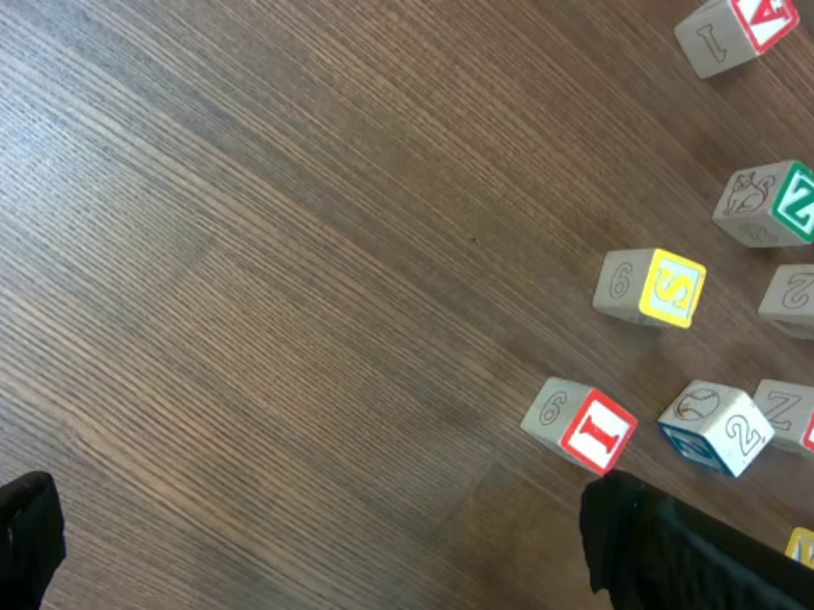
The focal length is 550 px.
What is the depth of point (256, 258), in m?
0.233
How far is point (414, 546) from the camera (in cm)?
25.2
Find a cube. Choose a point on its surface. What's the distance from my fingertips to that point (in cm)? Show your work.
Where the fingertips would meet: pixel (327, 501), depth ≈ 9.5 cm
Cube: pixel (580, 424), depth ≈ 23.5 cm
Ahead = object depth − fingertip depth = 23.5 − 9.5 = 14.0 cm
Right of the fingertips ≈ 10.7 cm
Down from the fingertips ≈ 1.7 cm
Total distance = √(ahead² + right² + down²) = √(14.0² + 10.7² + 1.7²) = 17.7 cm
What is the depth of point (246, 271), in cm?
23.2
